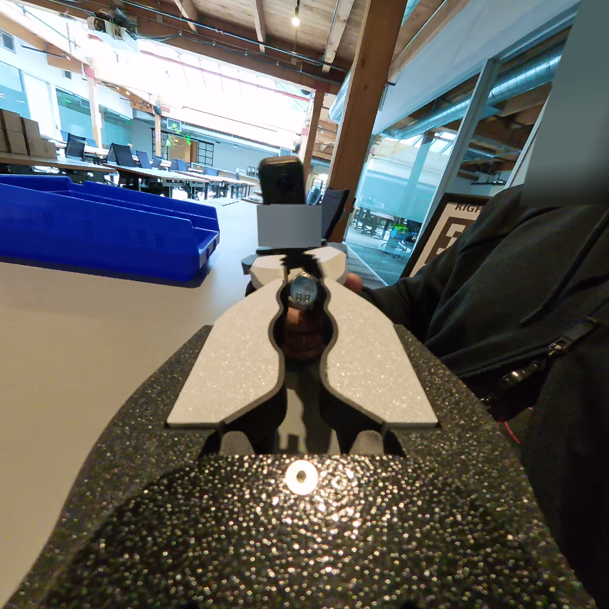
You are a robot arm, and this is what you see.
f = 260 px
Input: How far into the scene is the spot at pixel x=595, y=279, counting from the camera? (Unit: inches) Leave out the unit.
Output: 7.7
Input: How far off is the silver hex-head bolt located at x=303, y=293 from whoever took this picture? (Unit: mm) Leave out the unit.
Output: 132
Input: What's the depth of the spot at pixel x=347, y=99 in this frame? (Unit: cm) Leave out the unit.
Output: 145.5
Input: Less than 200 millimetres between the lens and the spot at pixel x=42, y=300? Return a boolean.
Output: False
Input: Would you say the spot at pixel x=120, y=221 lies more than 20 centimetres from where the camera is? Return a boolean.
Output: True
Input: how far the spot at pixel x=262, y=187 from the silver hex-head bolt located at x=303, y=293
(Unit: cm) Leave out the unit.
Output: 16.2
